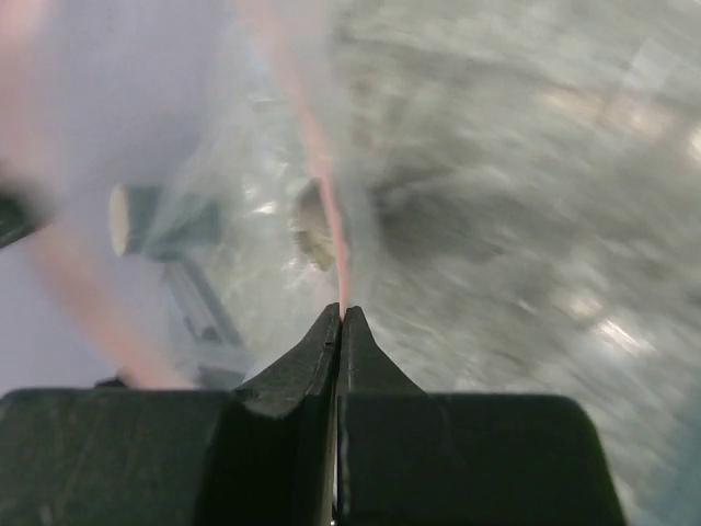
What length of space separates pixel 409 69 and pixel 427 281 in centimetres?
14.7

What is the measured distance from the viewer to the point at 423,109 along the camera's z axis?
11.41 inches

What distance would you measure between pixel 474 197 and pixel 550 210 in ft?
0.16

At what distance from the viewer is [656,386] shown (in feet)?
0.63

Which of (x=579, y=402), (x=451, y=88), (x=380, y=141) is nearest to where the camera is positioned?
(x=579, y=402)

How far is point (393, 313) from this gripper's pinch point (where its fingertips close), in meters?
0.17

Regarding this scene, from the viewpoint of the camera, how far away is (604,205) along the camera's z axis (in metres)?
0.21

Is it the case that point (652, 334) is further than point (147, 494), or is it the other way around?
point (652, 334)

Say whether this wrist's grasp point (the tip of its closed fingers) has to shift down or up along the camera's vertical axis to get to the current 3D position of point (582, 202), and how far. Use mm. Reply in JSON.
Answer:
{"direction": "up", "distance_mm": 48}

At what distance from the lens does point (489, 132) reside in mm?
252

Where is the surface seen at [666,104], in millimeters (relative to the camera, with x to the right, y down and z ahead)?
(134, -68, 185)

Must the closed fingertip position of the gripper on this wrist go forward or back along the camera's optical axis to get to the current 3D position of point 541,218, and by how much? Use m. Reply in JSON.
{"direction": "forward", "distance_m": 0.081}

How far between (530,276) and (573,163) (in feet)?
0.21

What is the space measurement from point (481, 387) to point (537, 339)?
0.166 feet

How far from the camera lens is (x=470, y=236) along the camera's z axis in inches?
10.43

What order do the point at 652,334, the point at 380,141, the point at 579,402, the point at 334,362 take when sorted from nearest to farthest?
the point at 334,362, the point at 652,334, the point at 579,402, the point at 380,141

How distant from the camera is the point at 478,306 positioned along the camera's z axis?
26.3cm

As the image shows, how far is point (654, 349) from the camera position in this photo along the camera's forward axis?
0.19 m

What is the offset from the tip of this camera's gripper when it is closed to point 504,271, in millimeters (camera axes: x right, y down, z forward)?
(89, -12, 99)

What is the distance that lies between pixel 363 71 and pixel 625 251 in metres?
0.23

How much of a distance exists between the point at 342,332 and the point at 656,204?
6.36 inches

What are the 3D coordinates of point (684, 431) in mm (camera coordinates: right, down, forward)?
(142, 74, 185)

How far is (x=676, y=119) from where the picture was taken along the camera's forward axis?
0.18 metres

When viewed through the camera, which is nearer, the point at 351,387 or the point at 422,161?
the point at 351,387

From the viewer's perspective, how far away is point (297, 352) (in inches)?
3.93

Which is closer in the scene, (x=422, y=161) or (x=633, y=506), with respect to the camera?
(x=633, y=506)

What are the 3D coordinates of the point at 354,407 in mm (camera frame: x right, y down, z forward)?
(0, 11, 33)
